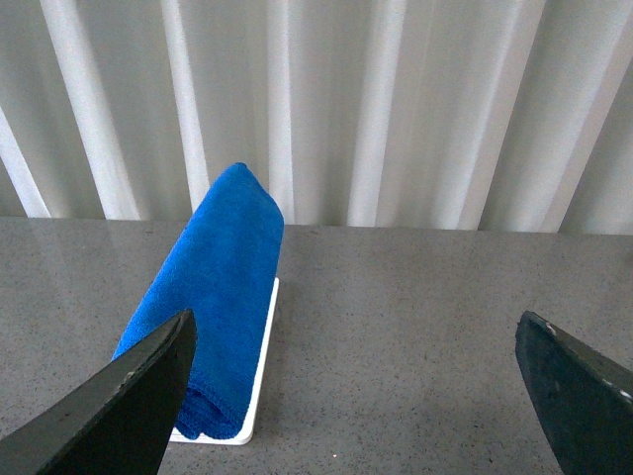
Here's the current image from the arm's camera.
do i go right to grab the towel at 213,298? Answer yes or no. no
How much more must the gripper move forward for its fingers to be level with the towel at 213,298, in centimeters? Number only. 17.0
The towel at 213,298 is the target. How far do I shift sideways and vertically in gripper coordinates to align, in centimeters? 9.0 to the left; 12.3 down
